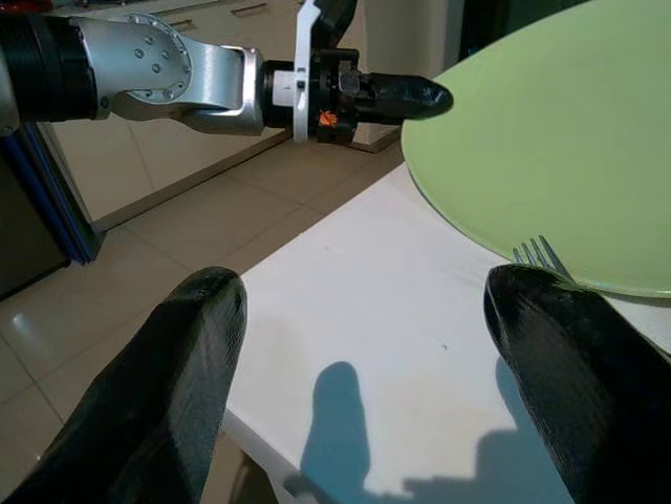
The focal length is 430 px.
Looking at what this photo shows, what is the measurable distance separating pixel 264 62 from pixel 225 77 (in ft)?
0.105

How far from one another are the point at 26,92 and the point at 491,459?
0.919 ft

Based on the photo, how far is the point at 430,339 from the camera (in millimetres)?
174

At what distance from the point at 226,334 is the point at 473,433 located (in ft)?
0.320

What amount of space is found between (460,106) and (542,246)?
13.3 cm

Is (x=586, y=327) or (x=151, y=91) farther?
(x=151, y=91)

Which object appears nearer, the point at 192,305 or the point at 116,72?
the point at 192,305

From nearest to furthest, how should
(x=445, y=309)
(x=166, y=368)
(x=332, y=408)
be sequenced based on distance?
(x=166, y=368)
(x=332, y=408)
(x=445, y=309)

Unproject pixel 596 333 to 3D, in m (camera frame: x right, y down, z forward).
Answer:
(0.041, 0.014, 0.066)

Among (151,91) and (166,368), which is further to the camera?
(151,91)

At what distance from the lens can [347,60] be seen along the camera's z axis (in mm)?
280

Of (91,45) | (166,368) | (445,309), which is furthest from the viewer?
(91,45)

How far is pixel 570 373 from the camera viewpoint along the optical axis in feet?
0.223

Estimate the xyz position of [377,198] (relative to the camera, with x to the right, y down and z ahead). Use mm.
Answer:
(27, -30, 267)

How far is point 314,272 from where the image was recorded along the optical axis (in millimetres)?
218

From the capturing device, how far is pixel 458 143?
0.920 feet

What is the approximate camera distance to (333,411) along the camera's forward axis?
153mm

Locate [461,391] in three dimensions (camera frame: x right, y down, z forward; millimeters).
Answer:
(46, 53, 154)

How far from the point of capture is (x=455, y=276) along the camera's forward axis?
20.3 centimetres

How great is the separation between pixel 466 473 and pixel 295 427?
0.191 ft

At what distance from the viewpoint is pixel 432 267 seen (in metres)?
0.211

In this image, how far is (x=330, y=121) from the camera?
28.4cm

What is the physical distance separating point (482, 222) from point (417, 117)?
0.332ft
